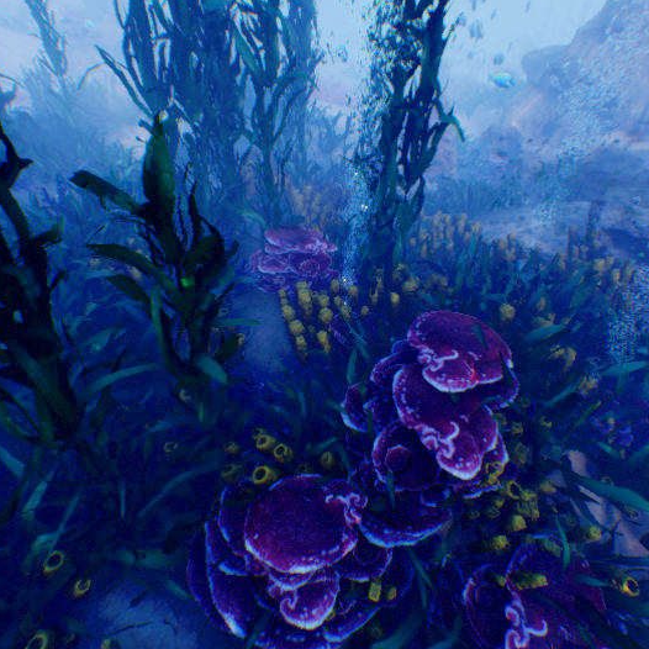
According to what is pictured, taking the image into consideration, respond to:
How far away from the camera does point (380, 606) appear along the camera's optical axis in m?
3.10

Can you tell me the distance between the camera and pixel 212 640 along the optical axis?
3.39 metres

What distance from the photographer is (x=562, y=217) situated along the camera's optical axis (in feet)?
25.8

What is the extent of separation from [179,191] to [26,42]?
20.8 m

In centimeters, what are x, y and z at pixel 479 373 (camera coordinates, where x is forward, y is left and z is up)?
(340, -136, -42)

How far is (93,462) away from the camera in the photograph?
10.2 ft

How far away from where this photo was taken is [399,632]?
292cm

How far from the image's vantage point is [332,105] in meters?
17.3

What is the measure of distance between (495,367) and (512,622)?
1875 mm

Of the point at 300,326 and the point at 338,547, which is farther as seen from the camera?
the point at 300,326

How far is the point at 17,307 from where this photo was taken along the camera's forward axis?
85.2 inches

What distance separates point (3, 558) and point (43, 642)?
677mm

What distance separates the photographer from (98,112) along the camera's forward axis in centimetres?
1092

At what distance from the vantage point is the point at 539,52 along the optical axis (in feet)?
50.7

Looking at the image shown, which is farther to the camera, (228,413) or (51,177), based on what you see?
(51,177)

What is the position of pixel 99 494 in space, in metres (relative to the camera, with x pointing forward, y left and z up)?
(3.13, 1.70, -1.28)

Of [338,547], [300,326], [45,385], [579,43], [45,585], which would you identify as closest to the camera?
[45,385]

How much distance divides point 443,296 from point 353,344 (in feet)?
3.96

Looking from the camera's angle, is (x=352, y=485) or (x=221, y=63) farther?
(x=221, y=63)

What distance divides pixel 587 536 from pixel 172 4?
6856 mm

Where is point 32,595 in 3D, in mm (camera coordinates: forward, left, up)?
(3085, 2144, -1994)

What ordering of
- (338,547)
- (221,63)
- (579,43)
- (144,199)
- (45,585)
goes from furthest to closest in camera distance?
1. (579,43)
2. (144,199)
3. (221,63)
4. (45,585)
5. (338,547)

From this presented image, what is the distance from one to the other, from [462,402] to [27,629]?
12.1 ft
